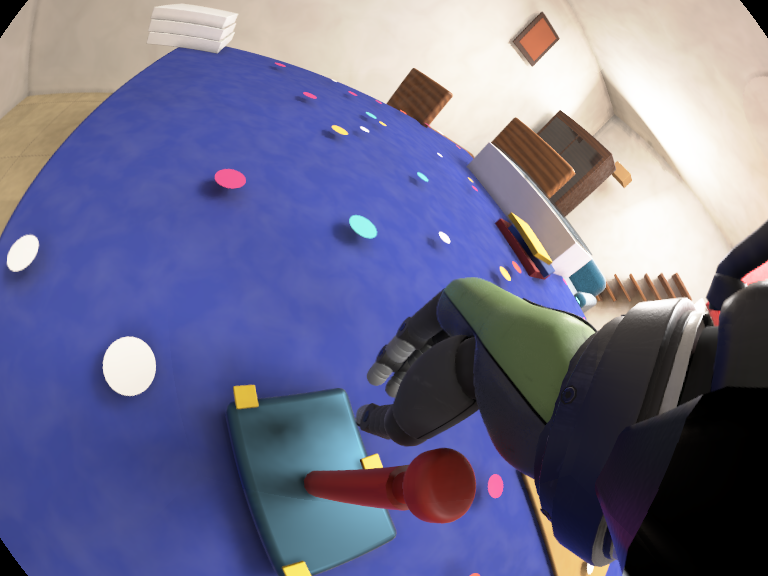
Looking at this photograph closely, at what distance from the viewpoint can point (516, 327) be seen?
7.0 cm

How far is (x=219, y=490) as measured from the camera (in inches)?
5.22

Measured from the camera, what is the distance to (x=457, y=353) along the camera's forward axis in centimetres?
8.8

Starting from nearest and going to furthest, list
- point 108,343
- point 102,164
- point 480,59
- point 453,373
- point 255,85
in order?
point 453,373
point 108,343
point 102,164
point 255,85
point 480,59

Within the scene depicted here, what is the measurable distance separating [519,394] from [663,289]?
4.68 m

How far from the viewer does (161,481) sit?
0.11 m

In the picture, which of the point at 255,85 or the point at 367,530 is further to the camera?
the point at 255,85

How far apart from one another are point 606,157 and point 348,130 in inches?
125.01

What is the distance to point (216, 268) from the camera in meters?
0.23

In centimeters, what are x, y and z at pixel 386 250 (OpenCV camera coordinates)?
(0.4, -5.6, 40.6)

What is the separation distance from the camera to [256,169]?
1.139 ft

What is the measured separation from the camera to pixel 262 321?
23.4 cm

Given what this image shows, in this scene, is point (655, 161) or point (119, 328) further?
point (655, 161)

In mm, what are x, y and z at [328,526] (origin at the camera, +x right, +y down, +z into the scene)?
(-38, 163, 137)

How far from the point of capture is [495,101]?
8.131 feet

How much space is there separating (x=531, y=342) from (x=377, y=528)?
0.19 m

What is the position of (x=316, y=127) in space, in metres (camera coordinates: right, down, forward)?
(-0.153, -0.364, 0.542)

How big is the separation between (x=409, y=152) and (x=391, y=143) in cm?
7.1

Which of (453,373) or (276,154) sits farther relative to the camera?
(276,154)

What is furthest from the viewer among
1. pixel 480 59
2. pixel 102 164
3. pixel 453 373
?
pixel 480 59

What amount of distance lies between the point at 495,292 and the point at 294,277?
229 mm

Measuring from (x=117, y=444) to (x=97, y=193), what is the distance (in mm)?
263

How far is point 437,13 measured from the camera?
149.7 cm
